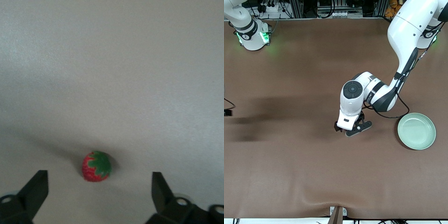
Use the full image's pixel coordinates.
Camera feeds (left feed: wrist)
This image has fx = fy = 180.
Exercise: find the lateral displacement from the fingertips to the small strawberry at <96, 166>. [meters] 0.004 m to the left
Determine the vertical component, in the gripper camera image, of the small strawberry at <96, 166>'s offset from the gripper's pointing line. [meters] 0.010 m up
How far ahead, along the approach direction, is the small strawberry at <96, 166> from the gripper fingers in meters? 0.014 m
